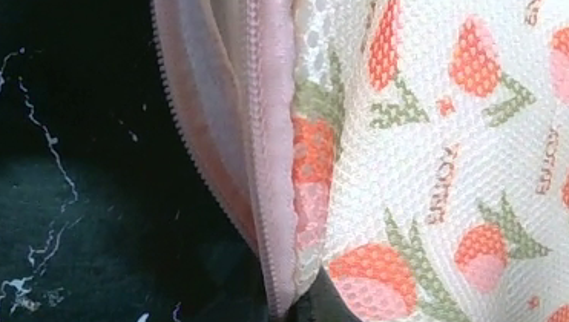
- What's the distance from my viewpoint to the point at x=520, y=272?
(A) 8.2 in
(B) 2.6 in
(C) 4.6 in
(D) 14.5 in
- A
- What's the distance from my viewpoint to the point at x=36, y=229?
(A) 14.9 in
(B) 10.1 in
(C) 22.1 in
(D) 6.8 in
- D
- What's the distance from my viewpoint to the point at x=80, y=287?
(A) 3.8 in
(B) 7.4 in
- B
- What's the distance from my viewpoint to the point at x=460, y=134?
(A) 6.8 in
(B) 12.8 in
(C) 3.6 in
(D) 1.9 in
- A
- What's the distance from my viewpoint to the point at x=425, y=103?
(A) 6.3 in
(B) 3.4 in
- A
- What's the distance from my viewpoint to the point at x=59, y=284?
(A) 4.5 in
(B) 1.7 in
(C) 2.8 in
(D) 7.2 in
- D
